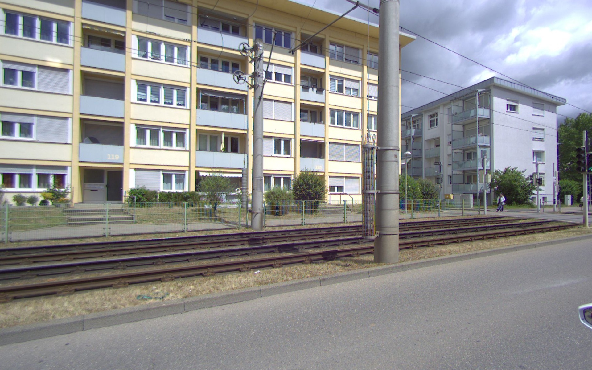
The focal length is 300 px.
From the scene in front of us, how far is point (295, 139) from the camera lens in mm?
22845

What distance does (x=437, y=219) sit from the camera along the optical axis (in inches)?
663

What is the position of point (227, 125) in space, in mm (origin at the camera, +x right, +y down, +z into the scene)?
(-4852, -4026, 20721)

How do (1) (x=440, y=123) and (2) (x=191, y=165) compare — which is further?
(1) (x=440, y=123)

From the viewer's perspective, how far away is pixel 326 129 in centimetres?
2393

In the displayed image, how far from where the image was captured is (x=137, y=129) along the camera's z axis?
1897 cm

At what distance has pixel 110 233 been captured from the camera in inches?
408

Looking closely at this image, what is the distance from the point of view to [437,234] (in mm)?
11308

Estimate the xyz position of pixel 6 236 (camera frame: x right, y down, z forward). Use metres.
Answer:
(-8.63, 1.41, 8.99)

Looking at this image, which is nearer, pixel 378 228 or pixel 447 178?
pixel 378 228

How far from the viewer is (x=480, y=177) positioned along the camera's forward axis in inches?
853

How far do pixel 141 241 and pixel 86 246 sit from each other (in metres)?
1.39

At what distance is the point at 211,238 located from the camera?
9.15m

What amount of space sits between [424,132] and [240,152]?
1332 inches

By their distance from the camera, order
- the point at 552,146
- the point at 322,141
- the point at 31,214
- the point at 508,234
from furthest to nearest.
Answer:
the point at 552,146, the point at 322,141, the point at 31,214, the point at 508,234

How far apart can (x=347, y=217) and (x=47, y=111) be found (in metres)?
17.3

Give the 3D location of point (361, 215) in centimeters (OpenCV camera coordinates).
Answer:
(126, 54, 609)

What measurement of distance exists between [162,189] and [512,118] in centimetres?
3888

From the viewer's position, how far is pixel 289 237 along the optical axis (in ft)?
34.1

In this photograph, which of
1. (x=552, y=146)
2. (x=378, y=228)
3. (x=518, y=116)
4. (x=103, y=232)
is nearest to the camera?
(x=378, y=228)

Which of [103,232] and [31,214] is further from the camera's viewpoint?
[31,214]

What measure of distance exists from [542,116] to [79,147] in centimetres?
4735

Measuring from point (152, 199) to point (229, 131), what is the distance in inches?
301
